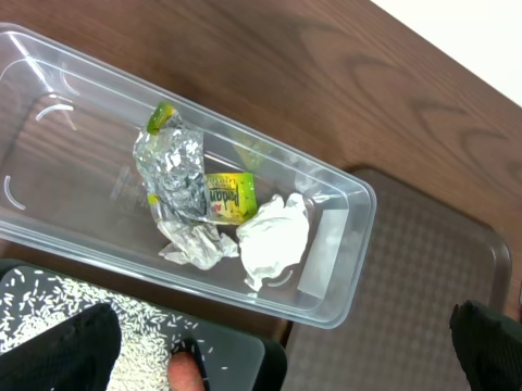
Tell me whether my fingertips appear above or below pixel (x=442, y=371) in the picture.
above

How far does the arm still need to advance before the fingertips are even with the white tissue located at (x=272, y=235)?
9.0 in

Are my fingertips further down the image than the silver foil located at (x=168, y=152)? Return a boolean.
true

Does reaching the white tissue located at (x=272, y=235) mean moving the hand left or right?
left

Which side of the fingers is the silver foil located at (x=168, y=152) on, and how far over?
3.5 in left

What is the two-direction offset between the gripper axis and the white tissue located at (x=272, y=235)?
0.4 in left, 4.6 in down

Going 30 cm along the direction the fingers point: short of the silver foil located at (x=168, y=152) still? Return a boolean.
false

